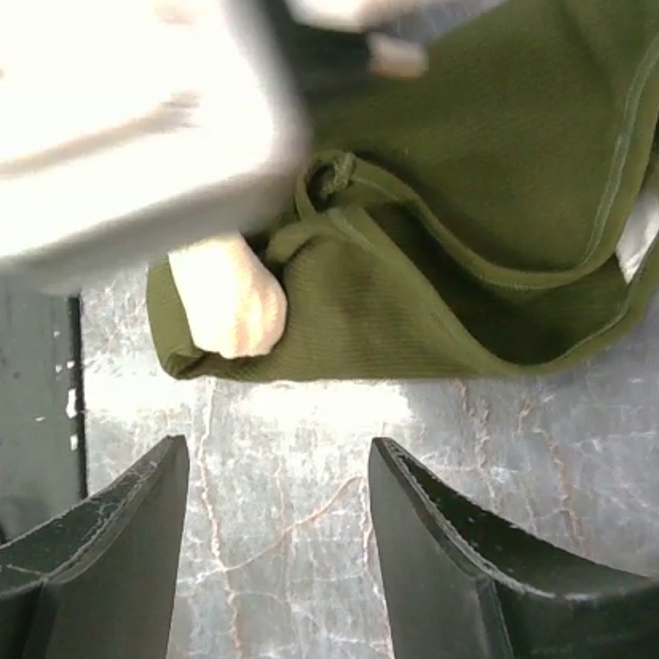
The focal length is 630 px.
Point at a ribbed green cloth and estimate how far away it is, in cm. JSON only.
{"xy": [442, 243], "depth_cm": 19.1}
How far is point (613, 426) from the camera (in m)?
0.186
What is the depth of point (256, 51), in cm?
6.8
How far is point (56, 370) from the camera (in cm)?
29.0
